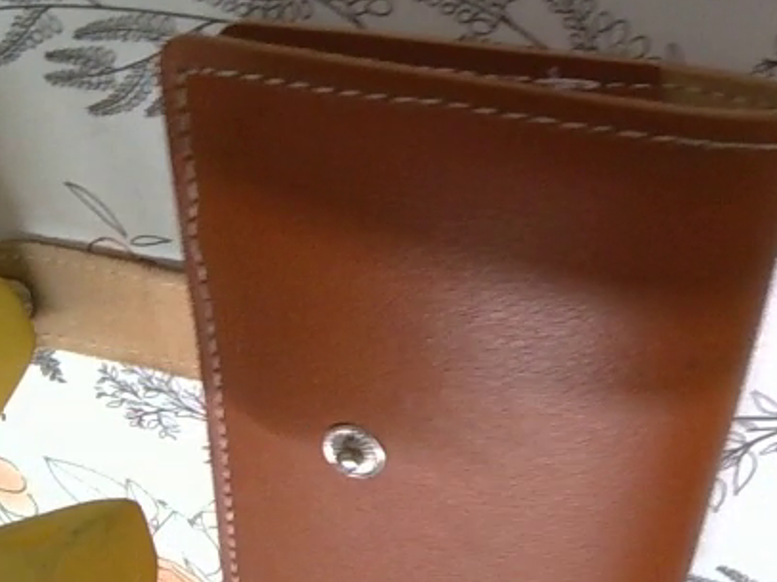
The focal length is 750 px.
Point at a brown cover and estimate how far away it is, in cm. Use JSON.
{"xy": [487, 255], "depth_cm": 8.6}
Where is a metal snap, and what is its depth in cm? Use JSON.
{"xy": [355, 454], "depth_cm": 10.3}
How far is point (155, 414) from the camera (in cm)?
13.6
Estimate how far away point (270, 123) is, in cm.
8.6
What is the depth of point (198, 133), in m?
0.089
